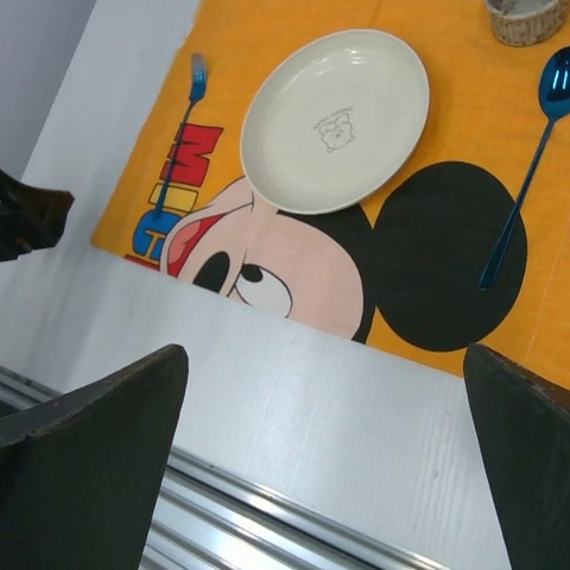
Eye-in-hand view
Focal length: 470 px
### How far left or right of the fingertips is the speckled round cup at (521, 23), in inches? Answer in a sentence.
The off-center distance of the speckled round cup at (521, 23) from the gripper centerline is 6.4 in to the right.

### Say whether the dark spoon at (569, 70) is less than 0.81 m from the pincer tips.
yes

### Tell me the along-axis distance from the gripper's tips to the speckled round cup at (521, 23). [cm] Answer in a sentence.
The approach-axis offset between the TCP and the speckled round cup at (521, 23) is 34.1 cm.

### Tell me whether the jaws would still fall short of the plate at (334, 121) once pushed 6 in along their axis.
yes

